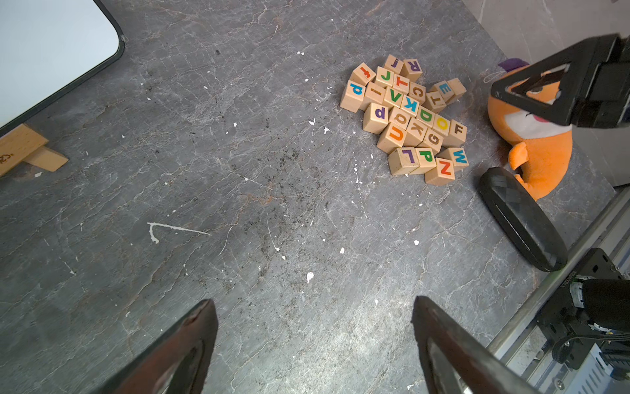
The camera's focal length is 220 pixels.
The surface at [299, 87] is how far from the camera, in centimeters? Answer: ~35.3 cm
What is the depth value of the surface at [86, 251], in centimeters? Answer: ~23.0 cm
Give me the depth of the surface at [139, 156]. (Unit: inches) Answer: ~10.6 in
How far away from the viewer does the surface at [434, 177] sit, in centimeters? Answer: ~33.2 cm
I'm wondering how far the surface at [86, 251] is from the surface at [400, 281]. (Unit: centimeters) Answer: ~36.3 cm
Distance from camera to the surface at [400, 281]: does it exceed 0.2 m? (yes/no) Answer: yes
